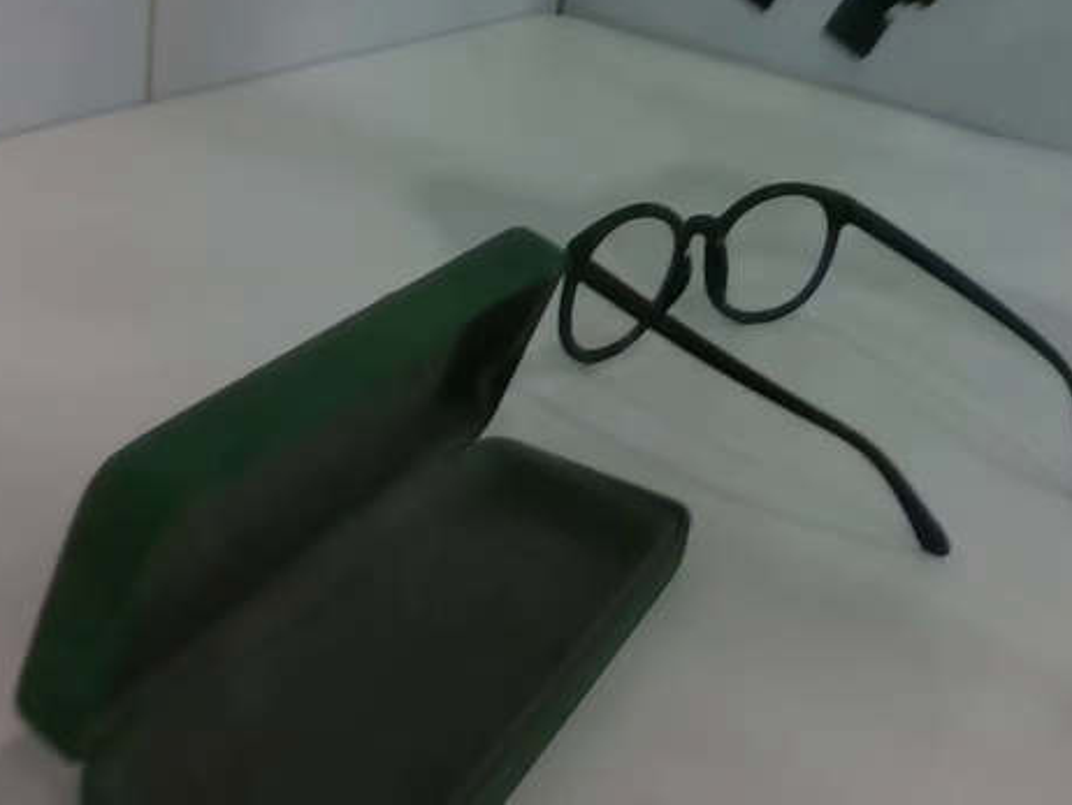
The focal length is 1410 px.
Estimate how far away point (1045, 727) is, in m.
0.343
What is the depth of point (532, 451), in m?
0.401
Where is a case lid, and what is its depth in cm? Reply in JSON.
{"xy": [216, 497], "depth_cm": 25.6}
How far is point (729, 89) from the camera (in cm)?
85.9
